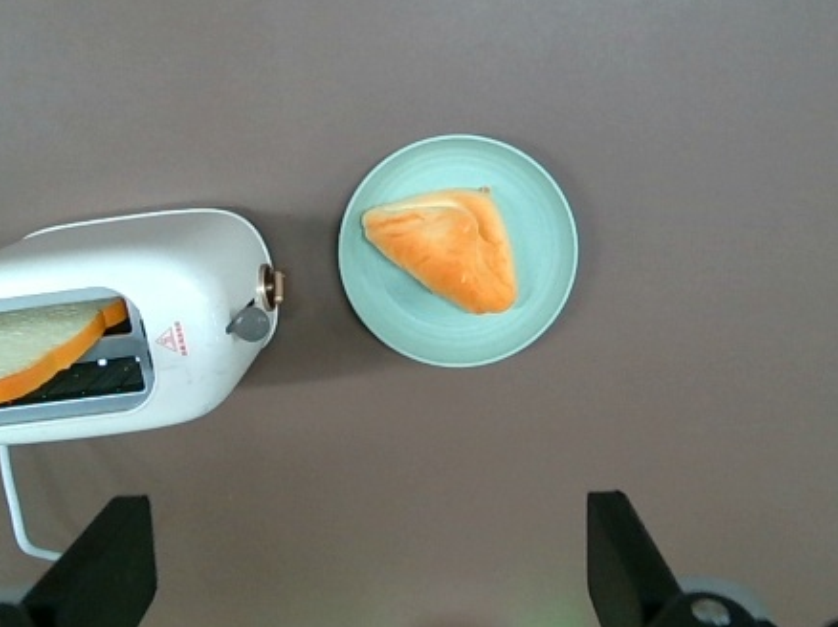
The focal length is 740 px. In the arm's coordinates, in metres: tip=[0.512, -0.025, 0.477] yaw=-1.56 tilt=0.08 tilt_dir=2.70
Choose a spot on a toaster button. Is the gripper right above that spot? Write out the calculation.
Toaster button: at (245, 324)
Spot straight below the gripper: (434, 183)
Offset right in the image ≈ -0.126 m
Offset up in the image ≈ -0.076 m
Image right, in the arm's axes = (cos(yaw), sin(yaw)) = (cos(-1.56), sin(-1.56)) = (0.011, -1.000)
Image up, in the arm's axes = (-sin(yaw), cos(yaw)) = (1.000, 0.011)
Move = offset right · image right + offset up · image up = -0.126 · (0.011, -1.000) + (-0.076) · (1.000, 0.011) = (-0.077, 0.125) m
New position = tip + move = (0.512, -0.025) + (-0.077, 0.125) = (0.435, 0.100) m
Distance to move = √((-0.077)² + 0.125²) = 0.147 m
Lined up (within 0.02 m)? 0.147 ≥ 0.02, so no
